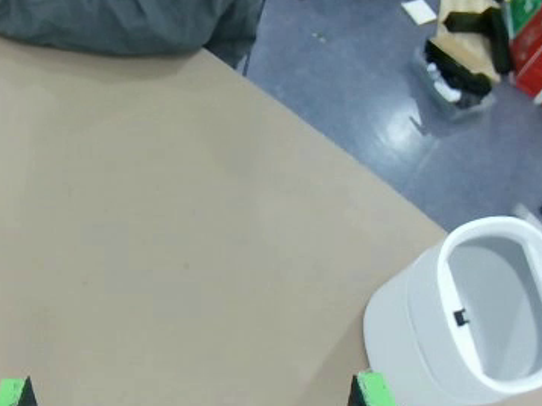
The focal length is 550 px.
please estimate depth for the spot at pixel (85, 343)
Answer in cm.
41.9 centimeters
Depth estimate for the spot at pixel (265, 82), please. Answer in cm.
172.6 centimeters
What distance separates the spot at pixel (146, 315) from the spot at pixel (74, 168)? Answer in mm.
154 millimeters
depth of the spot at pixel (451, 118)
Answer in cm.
186.6 centimeters
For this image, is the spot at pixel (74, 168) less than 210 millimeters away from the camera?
No
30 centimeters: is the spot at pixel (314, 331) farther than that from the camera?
Yes
